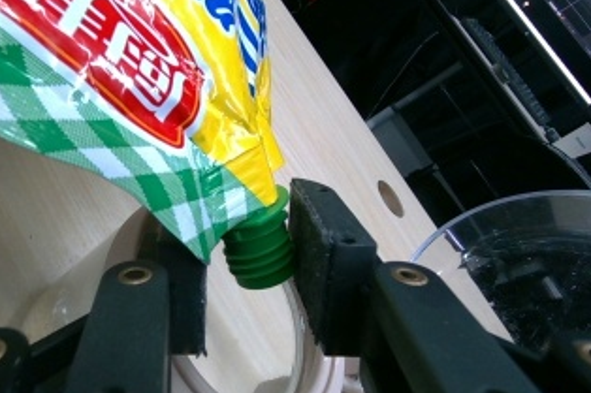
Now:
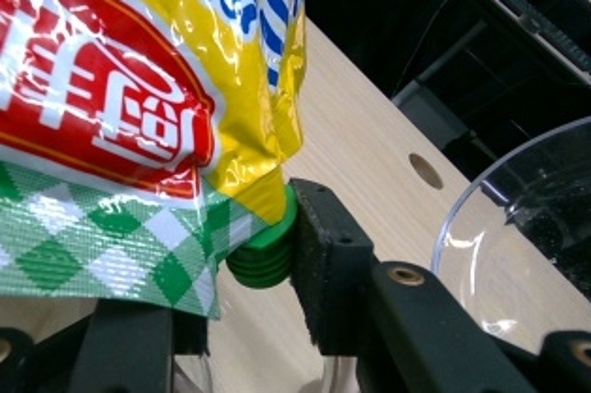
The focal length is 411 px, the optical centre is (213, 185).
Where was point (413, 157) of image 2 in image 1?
[381, 183]
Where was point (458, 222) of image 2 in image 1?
[422, 261]
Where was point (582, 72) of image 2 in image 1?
[538, 126]
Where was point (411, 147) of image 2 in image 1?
[380, 174]
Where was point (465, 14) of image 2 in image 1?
[446, 52]
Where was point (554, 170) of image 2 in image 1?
[505, 228]
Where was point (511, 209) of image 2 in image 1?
[465, 256]
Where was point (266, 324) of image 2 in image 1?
[232, 323]
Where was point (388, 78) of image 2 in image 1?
[366, 99]
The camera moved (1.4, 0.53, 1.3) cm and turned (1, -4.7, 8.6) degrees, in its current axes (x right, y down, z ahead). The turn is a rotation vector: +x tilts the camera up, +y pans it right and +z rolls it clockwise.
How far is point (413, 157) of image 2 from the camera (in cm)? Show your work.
Match in image 1: (381, 183)
Lens distortion: small
Without the rotation = (381, 183) rotated by (-1, 4.7, -8.6) degrees = (420, 162)
Shift in x = 420 - 413 = 7 px, too small to triangulate
Estimated depth ~ 45.4 cm
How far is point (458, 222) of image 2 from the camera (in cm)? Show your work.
Match in image 1: (422, 261)
Lens distortion: small
Without the rotation = (422, 261) rotated by (-1, 4.7, -8.6) degrees = (477, 236)
Shift in x = 477 - 458 = 19 px
Pixels from centre = 477 - 213 = 264 px
Depth = (focal length * move right - pixels from centre * move ahead) / shift = (411 * 1.4 - 264 * 1.3) / 19 = (575.4 - 343.2) / 19 = 232.2 / 19 = 12.2 cm
